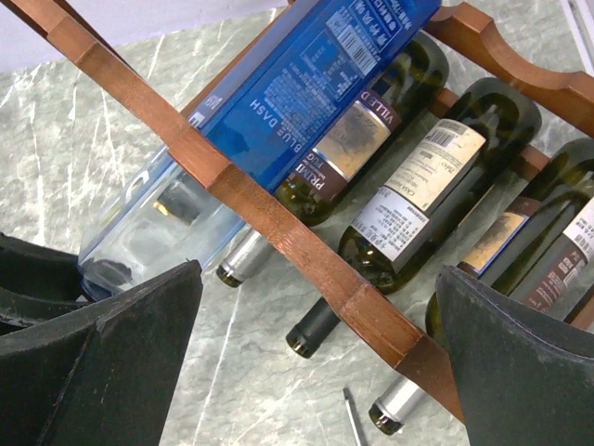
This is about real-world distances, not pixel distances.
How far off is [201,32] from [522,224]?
444 mm

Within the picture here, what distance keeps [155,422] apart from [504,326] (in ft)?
0.32

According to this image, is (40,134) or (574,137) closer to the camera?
(574,137)

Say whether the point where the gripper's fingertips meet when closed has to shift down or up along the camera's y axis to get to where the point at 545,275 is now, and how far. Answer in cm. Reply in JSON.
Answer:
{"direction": "down", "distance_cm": 2.1}

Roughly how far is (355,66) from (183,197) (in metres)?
0.13

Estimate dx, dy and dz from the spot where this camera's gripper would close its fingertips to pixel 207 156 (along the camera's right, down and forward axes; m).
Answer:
(-0.043, -0.044, 0.014)

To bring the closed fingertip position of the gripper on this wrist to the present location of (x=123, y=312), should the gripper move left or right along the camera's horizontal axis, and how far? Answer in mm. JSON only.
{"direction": "left", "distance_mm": 49}

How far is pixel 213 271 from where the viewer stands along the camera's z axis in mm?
435

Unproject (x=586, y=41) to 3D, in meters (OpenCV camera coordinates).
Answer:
(0.318, -0.200, 0.413)

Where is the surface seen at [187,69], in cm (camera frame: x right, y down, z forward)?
(-13.5, -19.1, 51.2)

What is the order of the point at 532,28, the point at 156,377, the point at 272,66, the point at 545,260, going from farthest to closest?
the point at 532,28, the point at 545,260, the point at 272,66, the point at 156,377

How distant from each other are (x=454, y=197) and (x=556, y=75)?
0.368ft

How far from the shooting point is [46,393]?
75 mm

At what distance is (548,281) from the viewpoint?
0.940 ft

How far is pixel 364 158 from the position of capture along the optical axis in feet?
1.18

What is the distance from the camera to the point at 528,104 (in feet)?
1.05

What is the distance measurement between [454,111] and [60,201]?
45.3 cm

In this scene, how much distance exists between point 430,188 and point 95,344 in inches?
11.05

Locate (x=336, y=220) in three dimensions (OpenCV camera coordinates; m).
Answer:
(0.041, -0.002, 0.417)

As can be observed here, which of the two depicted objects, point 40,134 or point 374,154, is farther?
point 40,134

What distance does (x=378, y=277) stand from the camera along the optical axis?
0.34 metres

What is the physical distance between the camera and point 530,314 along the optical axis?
0.298 ft

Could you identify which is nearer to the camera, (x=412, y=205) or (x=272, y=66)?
(x=272, y=66)

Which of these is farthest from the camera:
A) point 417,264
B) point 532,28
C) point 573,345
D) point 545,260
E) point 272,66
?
point 532,28

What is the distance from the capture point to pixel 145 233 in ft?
0.76

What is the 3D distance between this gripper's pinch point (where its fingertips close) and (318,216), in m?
0.23

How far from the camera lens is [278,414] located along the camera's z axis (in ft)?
1.25
